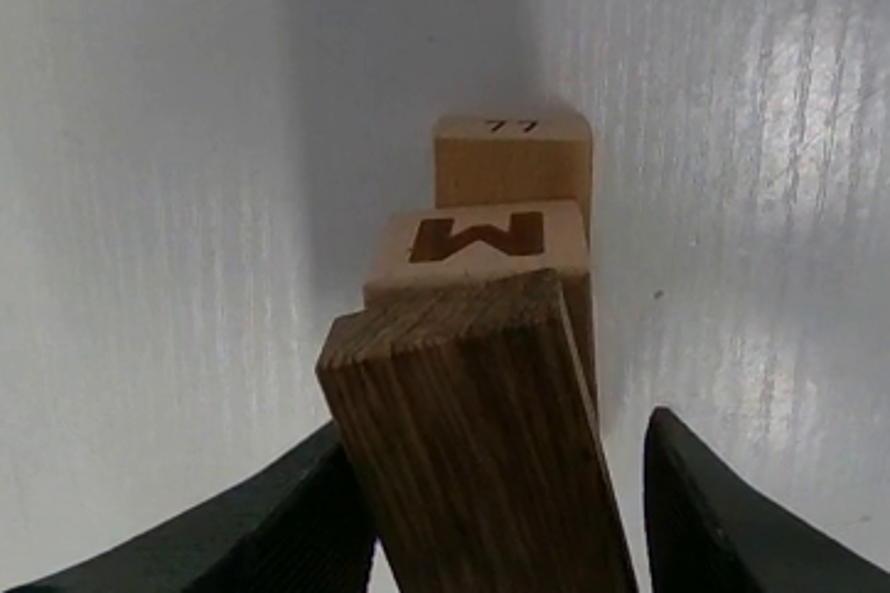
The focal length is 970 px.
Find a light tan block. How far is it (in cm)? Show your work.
Location: (492, 158)
Edges: (436, 175), (591, 175)
Span in the image = 591 - 436 = 155 px
True span ~ 2.4 cm
Distance from the camera = focal length * true span / span in the image = 970 * 2.4 / 155 = 15.0 cm
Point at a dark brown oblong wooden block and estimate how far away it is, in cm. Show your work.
Location: (456, 390)
Edges: (377, 528), (605, 470)
Span in the image = sqrt((605 - 377)**2 + (528 - 470)**2) = 235 px
True span ~ 2.9 cm
Distance from the camera = focal length * true span / span in the image = 970 * 2.9 / 235 = 12.0 cm
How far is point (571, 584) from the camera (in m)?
0.123
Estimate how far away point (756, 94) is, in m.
0.160
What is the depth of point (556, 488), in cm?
11.8
